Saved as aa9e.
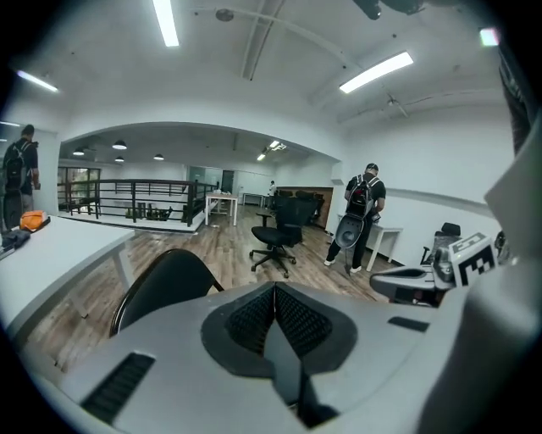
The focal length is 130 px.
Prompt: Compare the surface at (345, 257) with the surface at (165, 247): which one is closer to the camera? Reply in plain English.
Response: Out of the surface at (345, 257) and the surface at (165, 247), closest to the camera is the surface at (165, 247).

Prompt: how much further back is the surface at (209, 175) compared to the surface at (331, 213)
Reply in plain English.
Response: The camera's distance to the surface at (209, 175) is greater than its distance to the surface at (331, 213) by 4.3 ft.

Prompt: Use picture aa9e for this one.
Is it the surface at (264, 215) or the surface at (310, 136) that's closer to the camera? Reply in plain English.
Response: Looking at the surface at (264, 215) and the surface at (310, 136), the camera sits closer to the surface at (264, 215).

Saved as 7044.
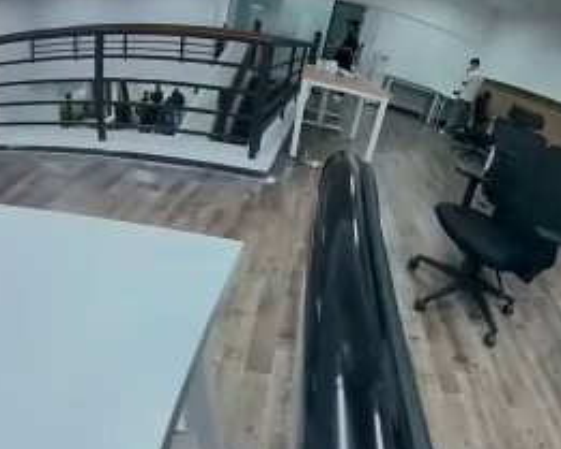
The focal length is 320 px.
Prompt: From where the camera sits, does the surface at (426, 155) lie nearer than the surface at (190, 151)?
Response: no

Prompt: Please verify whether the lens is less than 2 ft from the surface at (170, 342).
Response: yes

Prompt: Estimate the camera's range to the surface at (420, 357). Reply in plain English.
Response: The z-distance from the camera to the surface at (420, 357) is 4.0 ft.

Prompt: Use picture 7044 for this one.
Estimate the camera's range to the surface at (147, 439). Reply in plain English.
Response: The range from the camera to the surface at (147, 439) is 0.7 ft.

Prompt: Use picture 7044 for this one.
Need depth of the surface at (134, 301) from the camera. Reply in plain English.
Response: The depth at the surface at (134, 301) is 1.2 ft.

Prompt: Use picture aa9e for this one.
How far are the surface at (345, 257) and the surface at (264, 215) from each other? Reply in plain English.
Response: The segment joining the surface at (345, 257) and the surface at (264, 215) has a length of 5.6 ft.

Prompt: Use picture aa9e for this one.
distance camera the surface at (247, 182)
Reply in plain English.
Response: The distance from the camera to the surface at (247, 182) is 17.9 ft.

